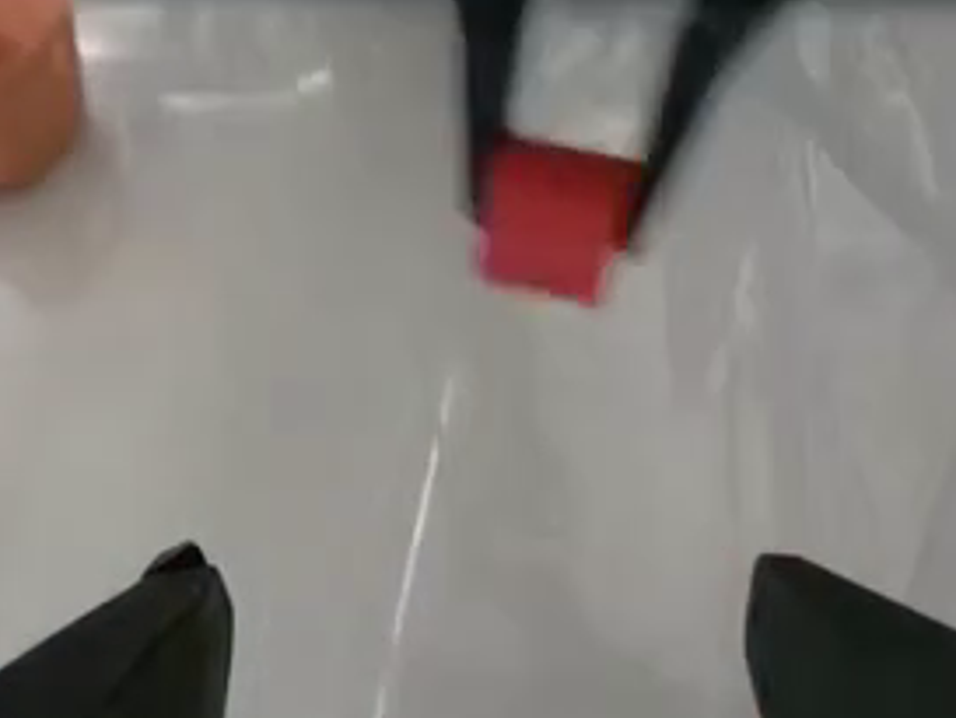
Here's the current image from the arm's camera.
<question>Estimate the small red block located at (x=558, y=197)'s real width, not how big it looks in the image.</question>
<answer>0.030 metres.</answer>
